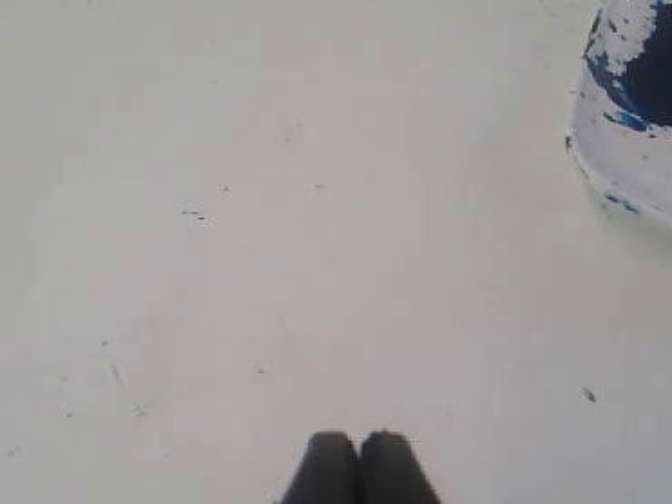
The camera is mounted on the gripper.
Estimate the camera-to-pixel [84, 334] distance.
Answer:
23.6 cm.
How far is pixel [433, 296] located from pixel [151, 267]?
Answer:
8.0 cm.
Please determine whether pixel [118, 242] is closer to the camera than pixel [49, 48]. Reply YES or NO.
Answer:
YES.
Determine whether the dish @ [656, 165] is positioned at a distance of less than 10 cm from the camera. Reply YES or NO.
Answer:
NO.
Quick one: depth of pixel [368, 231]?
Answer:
26.0 cm.
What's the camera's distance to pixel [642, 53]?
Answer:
29.2 cm.
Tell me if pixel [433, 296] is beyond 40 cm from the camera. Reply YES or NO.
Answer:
NO.
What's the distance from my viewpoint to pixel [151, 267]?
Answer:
25.2 cm.
